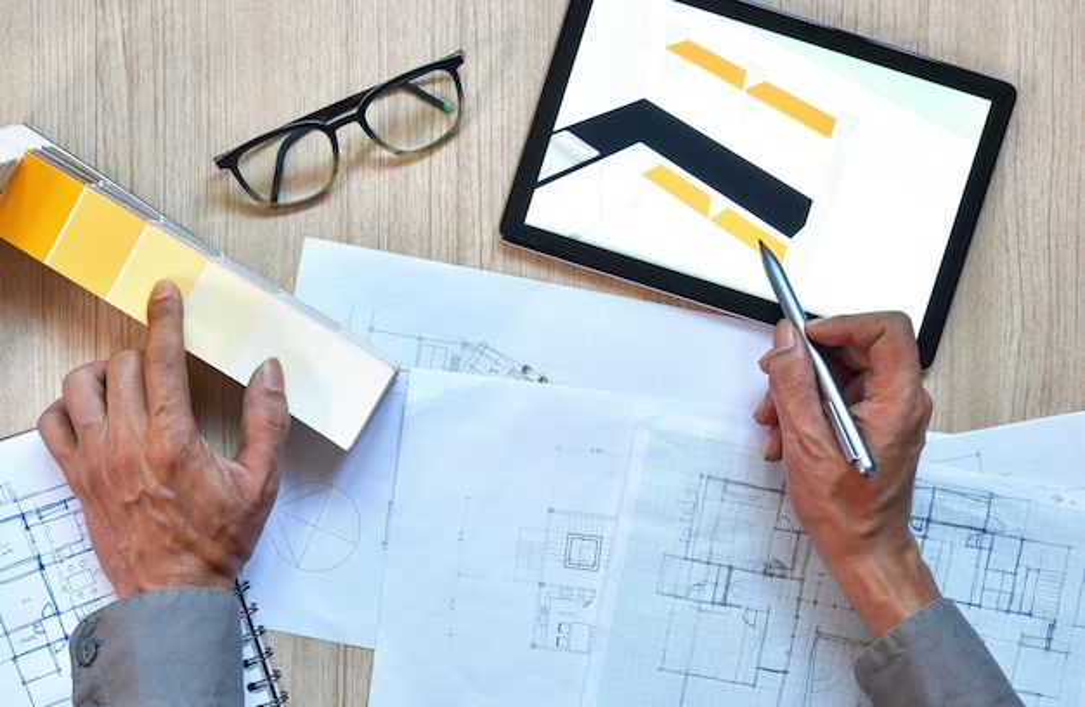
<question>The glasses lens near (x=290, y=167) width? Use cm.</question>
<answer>5.2 cm or so.</answer>
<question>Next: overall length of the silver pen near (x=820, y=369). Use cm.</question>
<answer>About 13.0 cm.</answer>
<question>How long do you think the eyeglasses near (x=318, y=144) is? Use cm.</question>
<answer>Best guess, 13.2 cm.</answer>
